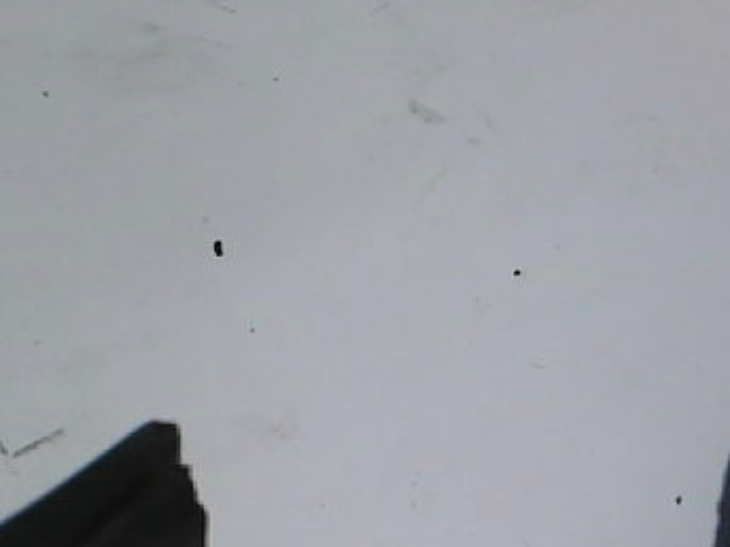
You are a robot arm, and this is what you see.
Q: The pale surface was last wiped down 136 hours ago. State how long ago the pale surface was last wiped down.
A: 136 hours ago
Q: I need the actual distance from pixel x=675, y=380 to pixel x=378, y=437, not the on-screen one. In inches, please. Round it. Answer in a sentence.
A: My estimate is 4 inches.
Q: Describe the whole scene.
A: A plain, pale grey-white surface fills most of the view, marked with faint smudges, scuffs and a few small black specks. A dark, jagged-edged shape, probably part of the gripper, juts in at the bottom left, and a sliver of another dark shape shows at the bottom right edge.
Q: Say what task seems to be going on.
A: No clear task can be made out, as nothing is being held or handled in view.
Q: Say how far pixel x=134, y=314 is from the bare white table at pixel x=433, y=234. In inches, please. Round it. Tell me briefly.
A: Roughly 4 inches in a straight line.
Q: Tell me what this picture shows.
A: It shows a mostly empty, pale surface with small dark specks and faint marks, and dark shapes at the lower corners.
